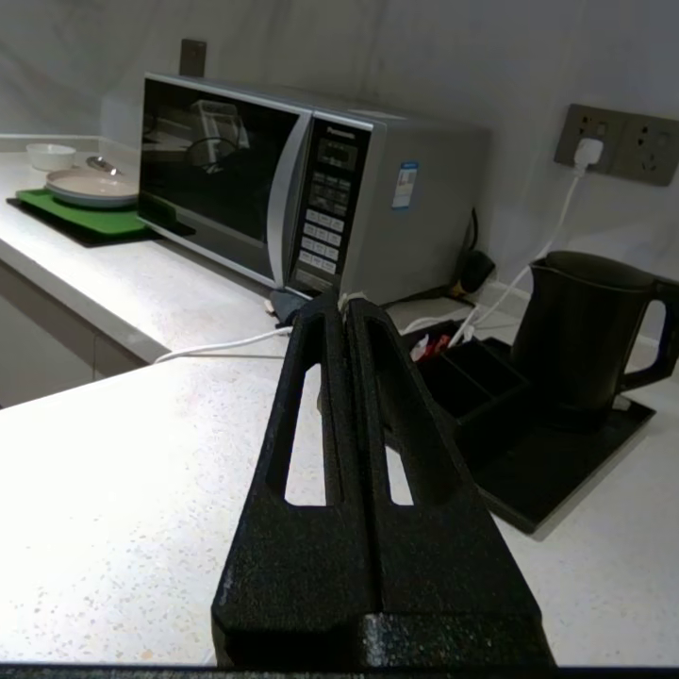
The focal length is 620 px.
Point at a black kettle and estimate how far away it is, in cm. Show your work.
Location: (592, 293)
Edge pixels: (579, 426), (617, 262)
Size in the image = √((617 - 579)² + (426 - 262)²) = 168 px
Actual size ≈ 19.5 cm
Distance from the camera = focal length · actual size / size in the image = 620 · 19.5 / 168 = 72.0 cm
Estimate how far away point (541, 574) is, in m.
0.517
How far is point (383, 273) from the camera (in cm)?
90.6
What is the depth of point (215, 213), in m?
0.979
